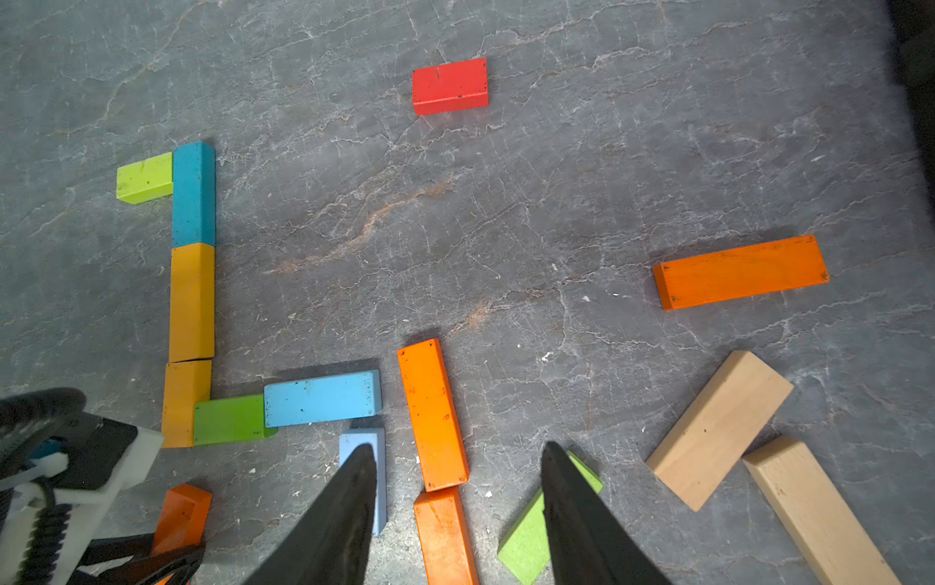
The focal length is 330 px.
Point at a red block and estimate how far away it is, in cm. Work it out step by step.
Location: (449, 85)
Opposite edges: (412, 93), (487, 81)
Apparent size = sqrt((487 - 412)^2 + (93 - 81)^2) = 76 px
Actual size ≈ 6.1 cm
Distance from the camera = focal length * actual size / apparent size = 330 * 6.1 / 76 = 26.5 cm
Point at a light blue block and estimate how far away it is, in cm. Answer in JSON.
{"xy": [321, 398], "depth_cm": 23.9}
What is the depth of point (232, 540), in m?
0.248
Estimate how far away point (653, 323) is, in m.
0.221
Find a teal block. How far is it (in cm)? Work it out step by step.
Location: (193, 194)
Opposite edges: (194, 243), (195, 142)
Apparent size = sqrt((195 - 194)^2 + (243 - 142)^2) = 101 px
Actual size ≈ 8.8 cm
Distance from the camera = focal length * actual size / apparent size = 330 * 8.8 / 101 = 28.8 cm
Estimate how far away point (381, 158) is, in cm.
27.7
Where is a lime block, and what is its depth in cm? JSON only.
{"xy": [144, 177], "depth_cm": 29.9}
